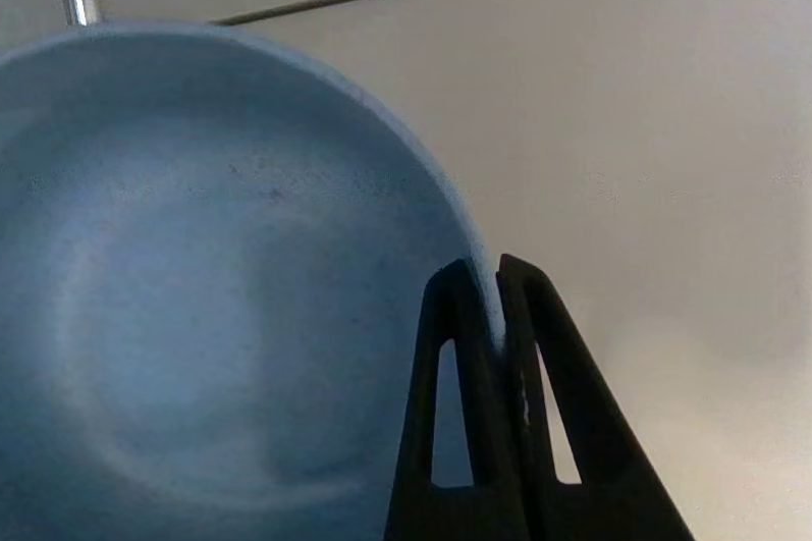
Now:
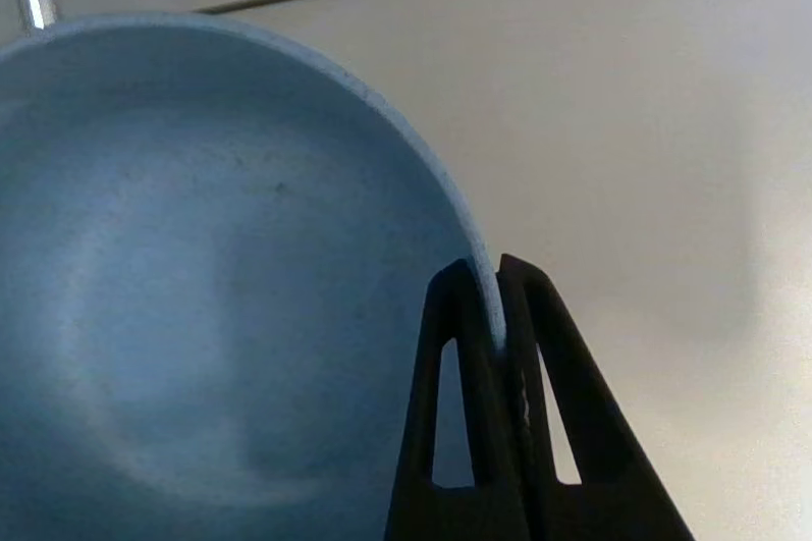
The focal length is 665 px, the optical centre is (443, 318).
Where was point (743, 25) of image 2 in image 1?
[790, 26]
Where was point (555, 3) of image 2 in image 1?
[595, 6]
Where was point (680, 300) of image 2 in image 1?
[722, 306]
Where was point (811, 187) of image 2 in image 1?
out of view
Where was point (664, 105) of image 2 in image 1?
[707, 108]
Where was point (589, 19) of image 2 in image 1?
[630, 22]
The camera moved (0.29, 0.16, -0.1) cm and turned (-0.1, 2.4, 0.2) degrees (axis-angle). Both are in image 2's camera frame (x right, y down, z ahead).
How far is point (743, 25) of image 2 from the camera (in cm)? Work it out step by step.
Same point in image 1: (790, 26)
Lens distortion: small
With the camera's turn undone = (790, 26) rotated by (0.1, -2.4, -0.2) degrees = (755, 29)
Disparity in x = 755 - 743 = 12 px
Pixels from centre = 755 - 443 = 312 px
Depth = (focal length · move right - pixels from centre · move ahead) / disparity = (665 · 0.29 - 312 · (-0.1)) / 12 = (192.85 - (-31.2)) / 12 = 224.05 / 12 = 18.7 cm
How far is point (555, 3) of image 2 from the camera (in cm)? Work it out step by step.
Same point in image 1: (595, 6)
Lens distortion: small
With the camera's turn undone = (595, 6) rotated by (0.1, -2.4, -0.2) degrees = (565, 7)
Disparity in x = 565 - 555 = 10 px
Pixels from centre = 565 - 443 = 122 px
Depth = (focal length · move right - pixels from centre · move ahead) / disparity = (665 · 0.29 - 122 · (-0.1)) / 10 = (192.85 - (-12.2)) / 10 = 205.05 / 10 = 20.5 cm
